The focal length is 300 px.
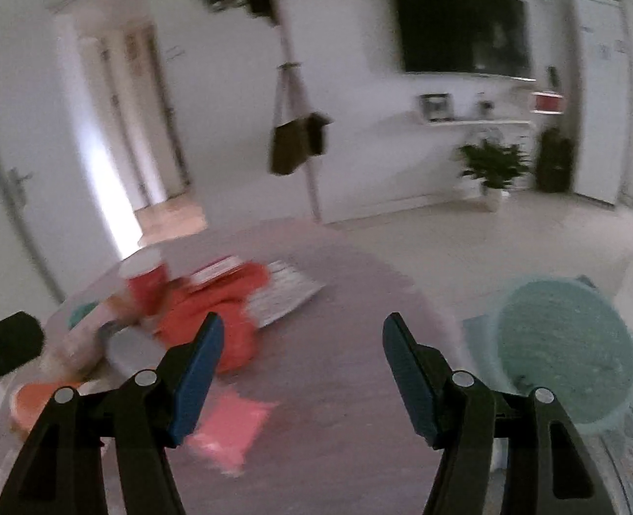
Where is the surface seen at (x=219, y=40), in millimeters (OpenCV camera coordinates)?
(-522, -1171, 1263)

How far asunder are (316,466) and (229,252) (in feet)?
1.007

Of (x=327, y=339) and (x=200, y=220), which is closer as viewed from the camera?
(x=327, y=339)

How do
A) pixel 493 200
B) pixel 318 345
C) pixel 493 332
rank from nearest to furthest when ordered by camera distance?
pixel 318 345
pixel 493 332
pixel 493 200

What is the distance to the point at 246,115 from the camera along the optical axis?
1523mm

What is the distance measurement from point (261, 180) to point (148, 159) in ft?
6.254

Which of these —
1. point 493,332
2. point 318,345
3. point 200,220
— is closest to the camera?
point 318,345

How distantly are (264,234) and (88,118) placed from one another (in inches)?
87.69

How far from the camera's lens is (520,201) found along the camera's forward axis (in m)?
1.794

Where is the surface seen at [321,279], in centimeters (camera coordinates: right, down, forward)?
(0.5, 2.4, 33.3)

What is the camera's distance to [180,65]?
1315mm

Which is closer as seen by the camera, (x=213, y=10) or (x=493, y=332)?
(x=493, y=332)

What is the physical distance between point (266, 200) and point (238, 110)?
0.578 metres

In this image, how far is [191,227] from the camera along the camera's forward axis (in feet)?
7.572

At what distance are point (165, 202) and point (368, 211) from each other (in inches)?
90.37

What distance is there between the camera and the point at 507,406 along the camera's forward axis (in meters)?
0.066

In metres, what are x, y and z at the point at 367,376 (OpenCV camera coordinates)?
(0.041, 0.096, 0.227)

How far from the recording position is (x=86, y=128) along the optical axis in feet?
5.144

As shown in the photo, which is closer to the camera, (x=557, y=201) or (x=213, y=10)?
(x=213, y=10)

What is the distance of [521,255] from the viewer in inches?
53.38

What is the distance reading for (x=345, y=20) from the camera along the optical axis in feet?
4.123

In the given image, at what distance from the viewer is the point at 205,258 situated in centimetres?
40.4

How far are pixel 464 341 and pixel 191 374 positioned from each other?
233 mm
